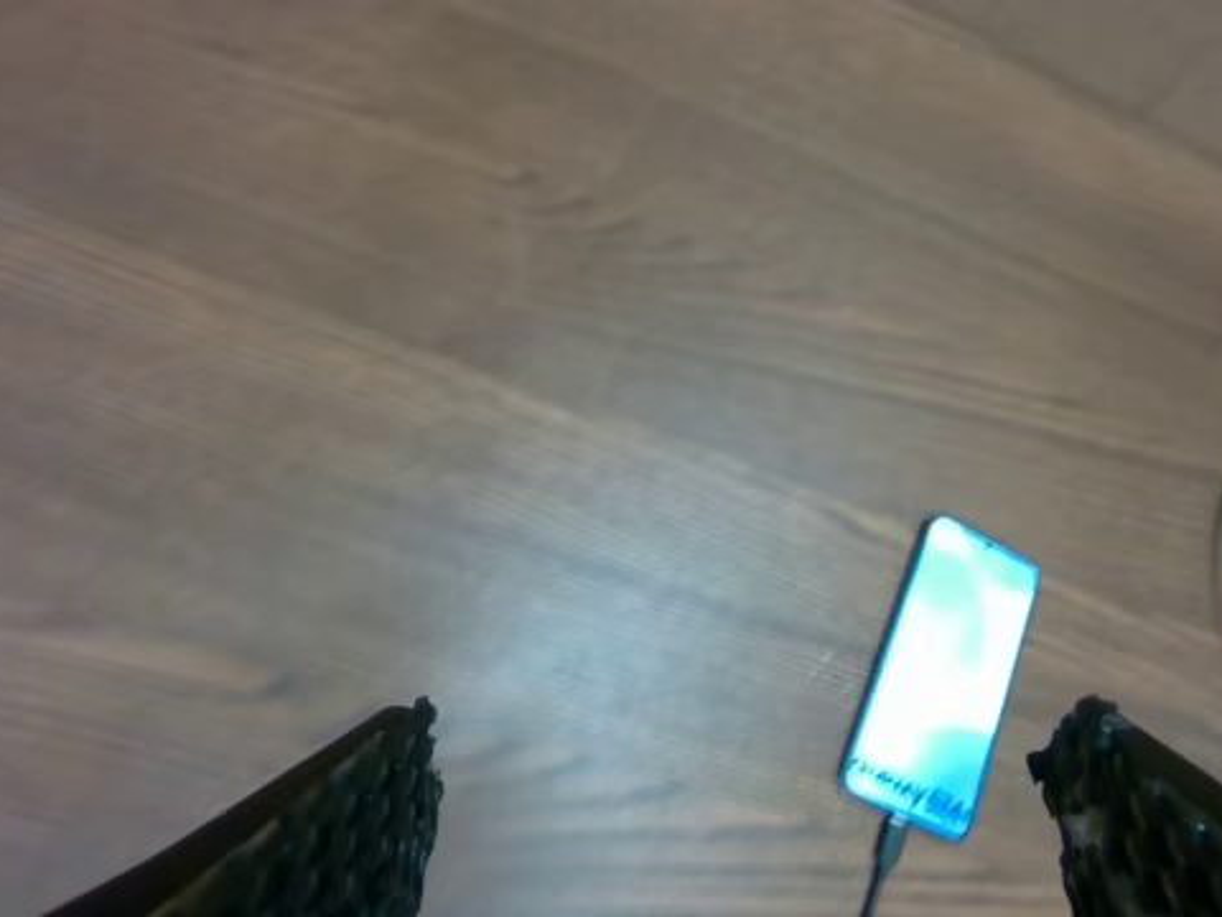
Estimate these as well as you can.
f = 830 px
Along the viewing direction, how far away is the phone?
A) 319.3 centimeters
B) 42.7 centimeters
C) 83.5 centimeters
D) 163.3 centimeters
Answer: B)
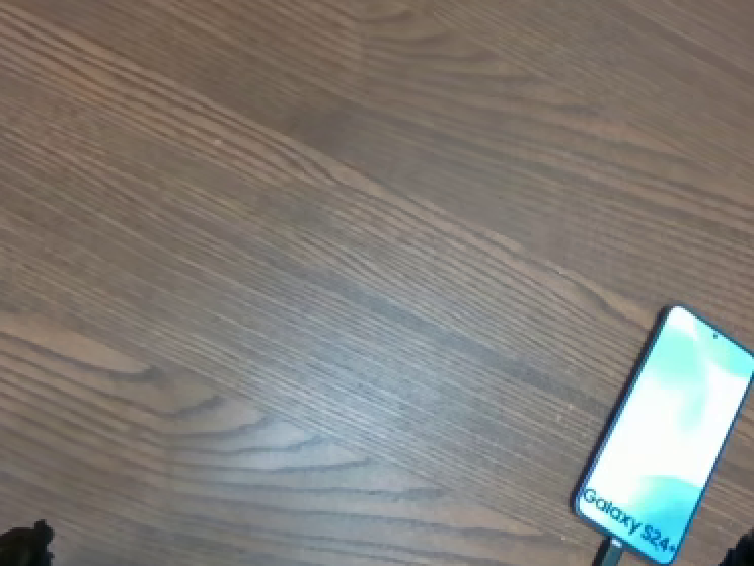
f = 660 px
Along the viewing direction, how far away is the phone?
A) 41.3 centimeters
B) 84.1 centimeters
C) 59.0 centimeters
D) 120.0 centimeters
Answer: A)
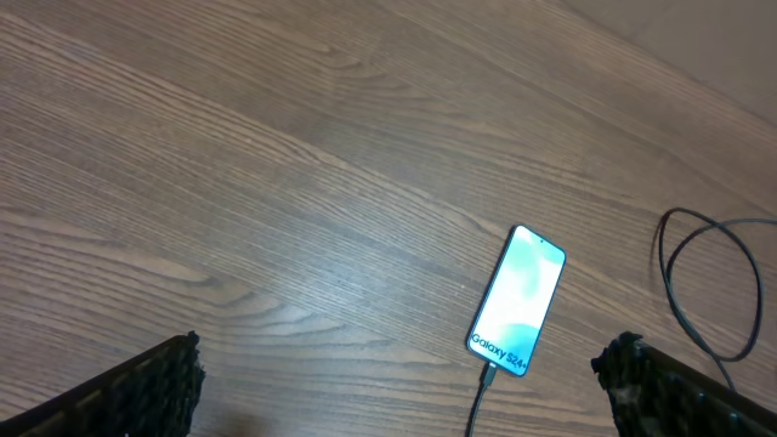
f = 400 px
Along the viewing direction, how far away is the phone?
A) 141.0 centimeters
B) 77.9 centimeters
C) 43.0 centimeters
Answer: C)
